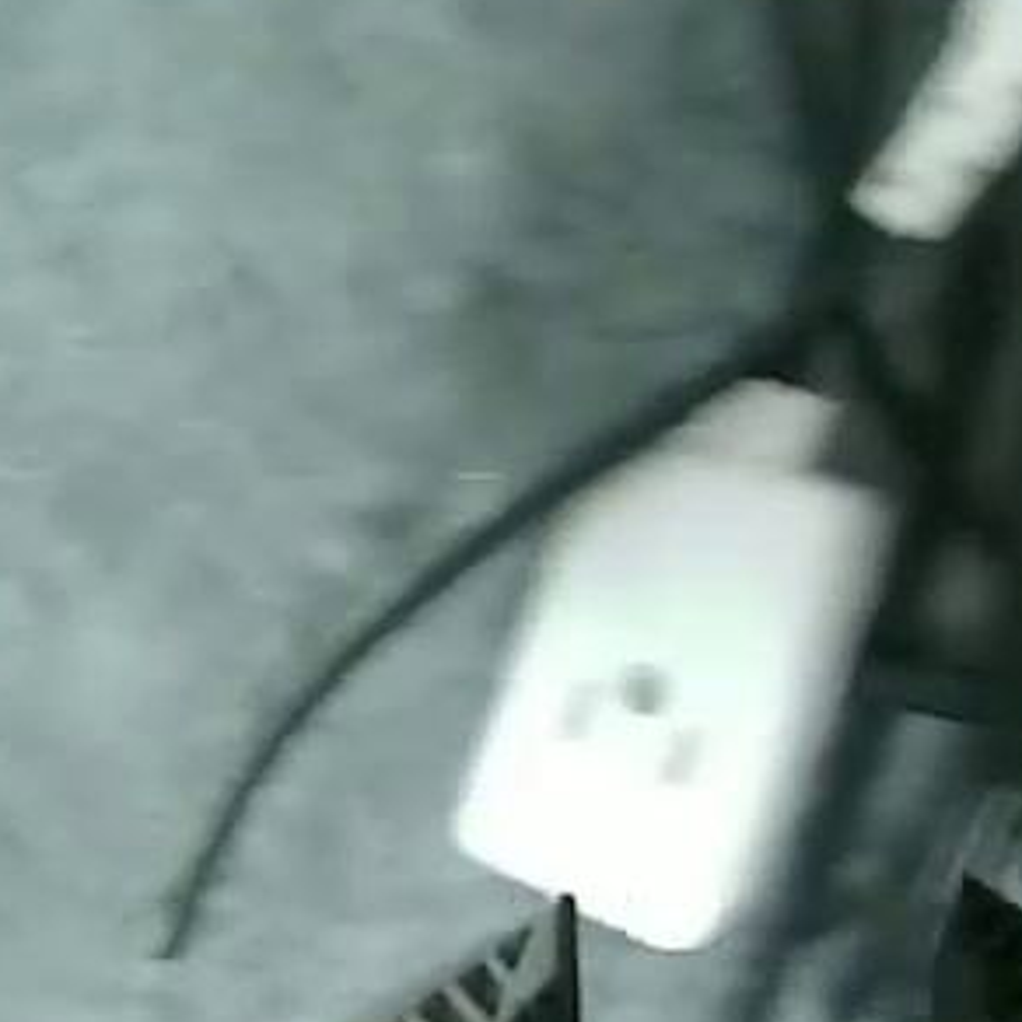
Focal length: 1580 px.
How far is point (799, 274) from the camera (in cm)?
17.3
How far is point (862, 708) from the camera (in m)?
0.177
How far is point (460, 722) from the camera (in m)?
0.190
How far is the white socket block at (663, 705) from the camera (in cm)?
16.3
